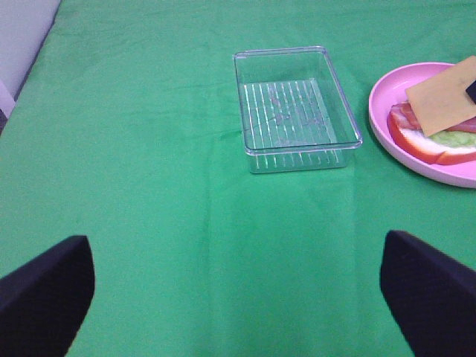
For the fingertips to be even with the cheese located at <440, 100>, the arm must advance 35.8 centimeters.
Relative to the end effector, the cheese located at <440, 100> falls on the right.
